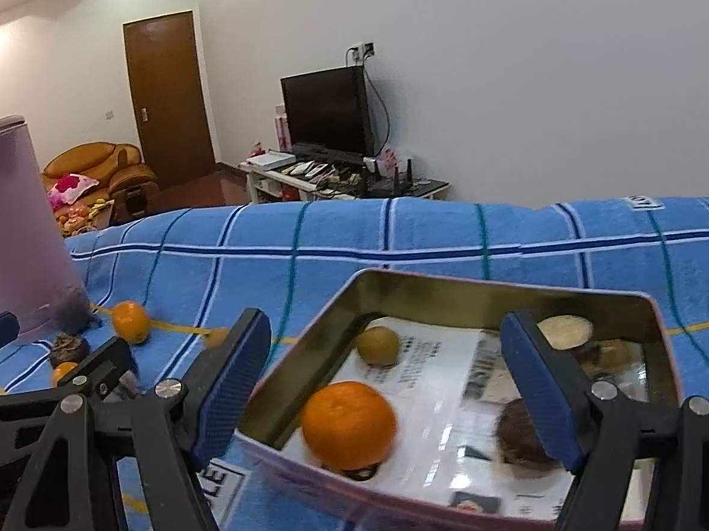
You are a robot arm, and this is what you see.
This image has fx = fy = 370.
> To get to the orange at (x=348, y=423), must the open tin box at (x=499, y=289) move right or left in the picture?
left
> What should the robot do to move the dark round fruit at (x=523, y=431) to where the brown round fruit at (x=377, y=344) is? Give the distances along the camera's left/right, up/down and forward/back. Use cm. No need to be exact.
left by 7 cm, then up by 2 cm, then forward by 8 cm
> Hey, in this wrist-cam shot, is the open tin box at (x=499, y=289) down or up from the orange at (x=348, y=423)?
up
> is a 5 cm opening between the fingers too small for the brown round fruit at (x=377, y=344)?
no
